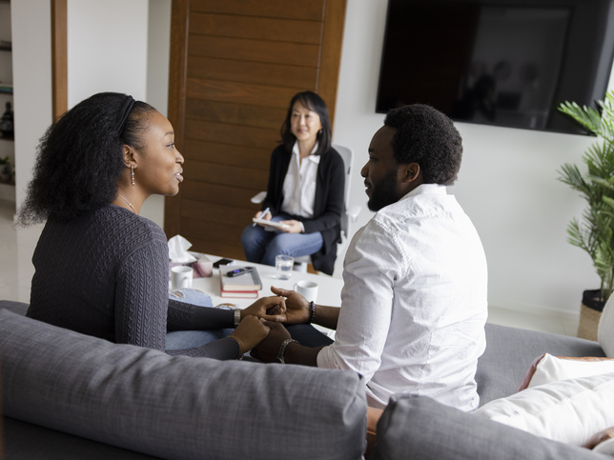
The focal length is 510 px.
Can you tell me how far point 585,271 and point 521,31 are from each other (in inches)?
60.9

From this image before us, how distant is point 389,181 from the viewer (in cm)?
135

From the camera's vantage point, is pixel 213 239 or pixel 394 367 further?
pixel 213 239

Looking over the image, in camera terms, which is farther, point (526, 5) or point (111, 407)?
point (526, 5)

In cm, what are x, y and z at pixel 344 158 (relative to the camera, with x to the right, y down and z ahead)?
(24, -45, 325)

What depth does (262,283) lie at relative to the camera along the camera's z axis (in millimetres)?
2140

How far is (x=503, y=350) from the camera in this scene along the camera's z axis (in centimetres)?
182

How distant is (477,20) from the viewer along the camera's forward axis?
3.11 meters

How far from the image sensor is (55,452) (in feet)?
2.51

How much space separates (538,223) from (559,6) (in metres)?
1.30

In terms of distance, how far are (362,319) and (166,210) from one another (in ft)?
10.7

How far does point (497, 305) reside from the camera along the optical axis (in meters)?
3.46

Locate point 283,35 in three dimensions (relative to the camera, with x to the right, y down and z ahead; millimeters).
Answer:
(-158, -1321, 3495)

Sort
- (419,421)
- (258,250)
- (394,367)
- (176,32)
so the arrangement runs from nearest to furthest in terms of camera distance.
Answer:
(419,421)
(394,367)
(258,250)
(176,32)

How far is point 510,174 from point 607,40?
3.02 feet

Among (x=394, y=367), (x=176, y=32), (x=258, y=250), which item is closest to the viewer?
(x=394, y=367)

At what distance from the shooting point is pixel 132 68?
3780 mm

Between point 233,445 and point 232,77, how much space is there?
329 centimetres

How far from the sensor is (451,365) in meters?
1.21

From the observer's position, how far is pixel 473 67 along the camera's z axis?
125 inches

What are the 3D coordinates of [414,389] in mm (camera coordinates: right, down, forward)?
(251, 372, 1198)

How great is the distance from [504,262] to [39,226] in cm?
337

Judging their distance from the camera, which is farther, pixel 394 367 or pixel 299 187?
pixel 299 187
